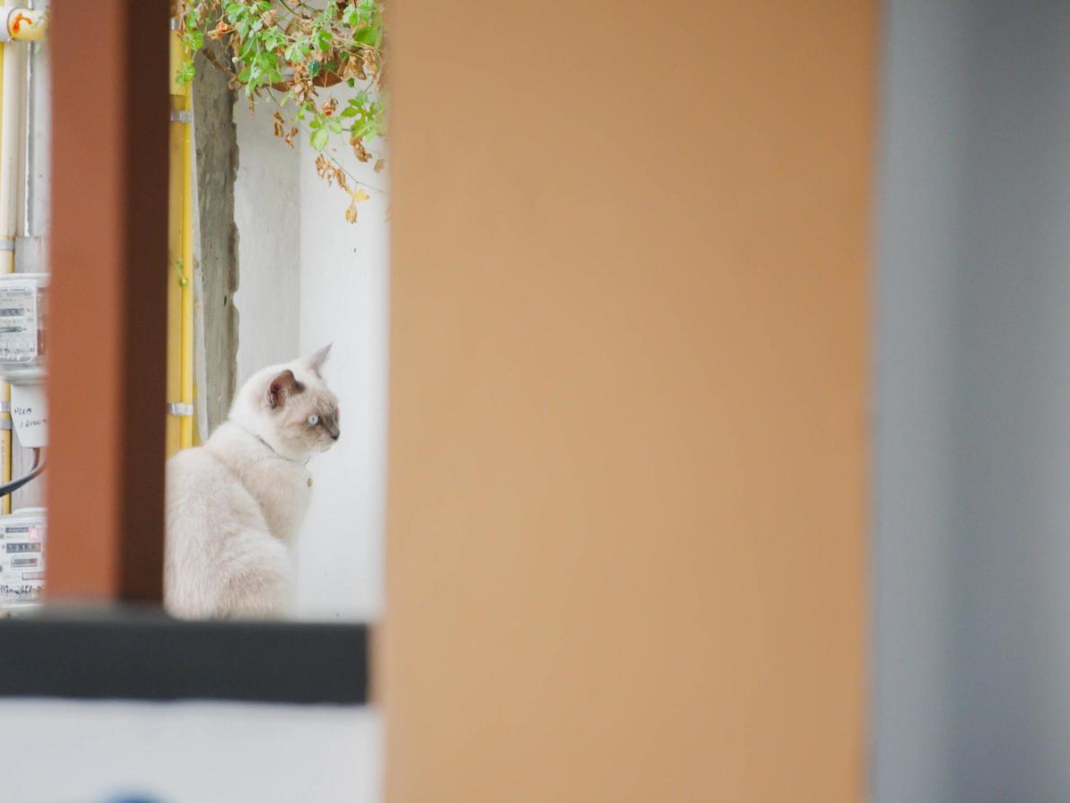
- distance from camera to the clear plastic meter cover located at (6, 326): 188.3 centimeters.
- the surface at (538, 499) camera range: 104.3 centimeters.
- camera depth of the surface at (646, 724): 103.2 centimeters.
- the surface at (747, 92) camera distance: 103.4 centimeters.
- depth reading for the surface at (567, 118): 104.6 centimeters.
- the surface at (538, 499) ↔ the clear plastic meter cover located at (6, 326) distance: 106.7 centimeters.
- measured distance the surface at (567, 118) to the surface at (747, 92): 12.5 centimeters.
